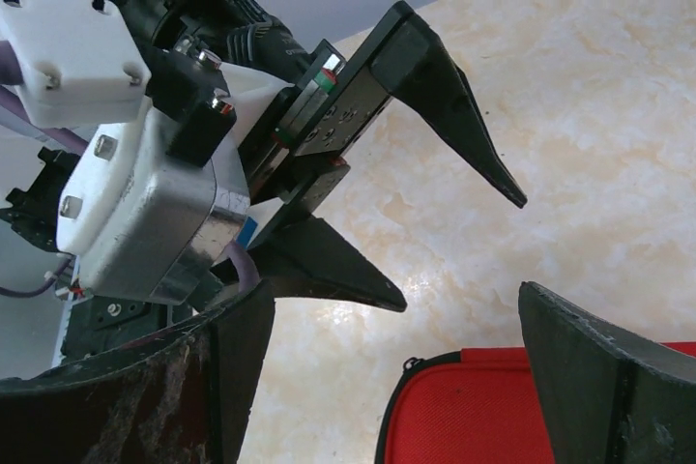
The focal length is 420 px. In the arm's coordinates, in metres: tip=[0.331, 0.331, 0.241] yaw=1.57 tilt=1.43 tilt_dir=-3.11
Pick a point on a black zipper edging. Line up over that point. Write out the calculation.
Black zipper edging: pixel (416, 364)
Spot straight below the gripper: (444, 377)
Error right in the image ≈ -0.018 m
Error up in the image ≈ 0.009 m
Image right, in the arm's axes = (cos(yaw), sin(yaw)) = (cos(1.57), sin(1.57)) = (0.001, 1.000)
Image up, in the arm's axes = (-sin(yaw), cos(yaw)) = (-1.000, 0.001)
Move = error right × image right + error up × image up = -0.018 × (0.001, 1.000) + 0.009 × (-1.000, 0.001) = (-0.009, -0.018) m
Target = tip + move = (0.331, 0.331) + (-0.009, -0.018) = (0.322, 0.313) m
Distance to move = √((-0.009)² + (-0.018)²) = 0.02012 m
Already lined up (within 0.02 m)? 0.02012 ≥ 0.02, so no
